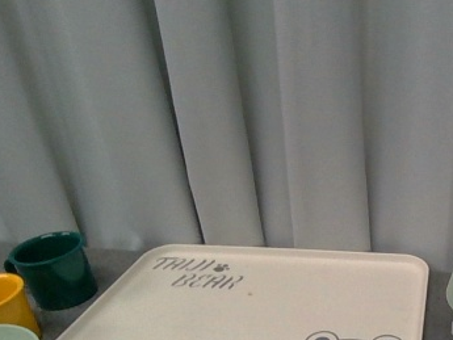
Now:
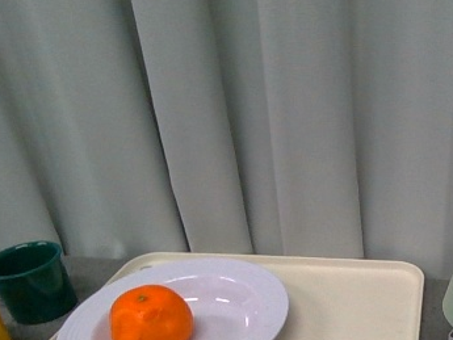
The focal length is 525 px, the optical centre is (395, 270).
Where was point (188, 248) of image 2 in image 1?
[202, 240]
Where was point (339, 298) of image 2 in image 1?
[347, 288]
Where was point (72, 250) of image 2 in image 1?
[92, 241]
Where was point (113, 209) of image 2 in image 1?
[132, 202]
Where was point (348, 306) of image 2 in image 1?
[356, 296]
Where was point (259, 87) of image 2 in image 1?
[273, 86]
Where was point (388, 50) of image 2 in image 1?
[395, 51]
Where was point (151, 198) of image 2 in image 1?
[168, 192]
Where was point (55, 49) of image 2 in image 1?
[81, 49]
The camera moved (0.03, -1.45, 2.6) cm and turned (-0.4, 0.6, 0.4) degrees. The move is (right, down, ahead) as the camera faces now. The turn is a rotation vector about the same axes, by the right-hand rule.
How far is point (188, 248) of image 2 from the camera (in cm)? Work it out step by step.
Match in image 1: (202, 240)
Lens distortion: small
Corrected for the turn = (202, 240) rotated by (0.4, -0.6, -0.4) degrees = (195, 238)
Shift in y = 238 − 248 = -10 px
Pixels from centre = 238 − 270 = -32 px
Depth = (focal length × move down − pixels from centre × move ahead) / shift = (525 × (-1.45) − (-32) × 2.6) / (-10) = (-761.25 − (-83.2)) / (-10) = -678.05 / (-10) = 67.8 cm
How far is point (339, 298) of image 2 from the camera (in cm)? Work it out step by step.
Match in image 1: (347, 288)
Lens distortion: small
Corrected for the turn = (347, 288) rotated by (0.4, -0.6, -0.4) degrees = (342, 285)
Shift in y = 285 − 298 = -13 px
Pixels from centre = 285 − 270 = 15 px
Depth = (focal length × move down − pixels from centre × move ahead) / shift = (525 × (-1.45) − 15 × 2.6) / (-13) = (-761.25 − 39) / (-13) = -800.25 / (-13) = 61.6 cm
